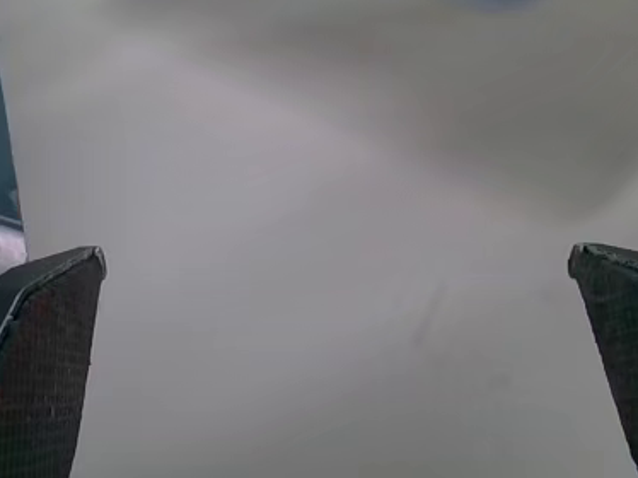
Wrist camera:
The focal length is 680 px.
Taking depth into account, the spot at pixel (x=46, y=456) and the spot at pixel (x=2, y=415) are 1.2 cm apart.
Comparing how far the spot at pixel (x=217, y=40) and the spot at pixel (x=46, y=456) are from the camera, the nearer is the spot at pixel (x=46, y=456).
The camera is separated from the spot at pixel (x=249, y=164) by 24.7 cm.
